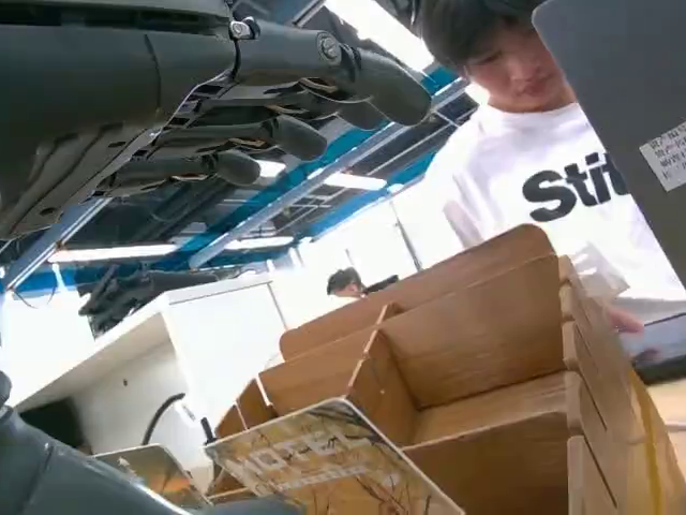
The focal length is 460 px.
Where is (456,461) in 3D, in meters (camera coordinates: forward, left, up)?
(0.143, -0.035, -0.063)

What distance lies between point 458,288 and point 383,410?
0.244 feet

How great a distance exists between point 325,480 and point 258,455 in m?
0.019

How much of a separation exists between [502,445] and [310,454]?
0.060 meters

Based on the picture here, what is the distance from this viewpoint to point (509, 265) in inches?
9.01

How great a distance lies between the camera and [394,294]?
26.1cm

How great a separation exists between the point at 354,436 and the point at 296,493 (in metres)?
0.035

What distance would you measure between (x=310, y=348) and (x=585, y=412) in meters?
0.185

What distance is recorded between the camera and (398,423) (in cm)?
22.0

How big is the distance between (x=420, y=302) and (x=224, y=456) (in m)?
0.151

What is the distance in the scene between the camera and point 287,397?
272 mm

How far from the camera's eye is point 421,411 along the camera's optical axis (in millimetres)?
241

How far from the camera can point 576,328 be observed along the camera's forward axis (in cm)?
15.4

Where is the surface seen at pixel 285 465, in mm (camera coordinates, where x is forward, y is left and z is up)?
(119, 15, -55)

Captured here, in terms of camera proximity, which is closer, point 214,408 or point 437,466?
point 437,466

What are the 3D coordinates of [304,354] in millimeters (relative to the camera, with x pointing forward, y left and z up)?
(265, 22, -56)

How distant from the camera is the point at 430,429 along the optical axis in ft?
0.732

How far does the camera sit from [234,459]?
0.411 ft

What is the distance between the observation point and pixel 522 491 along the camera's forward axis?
13.9 cm
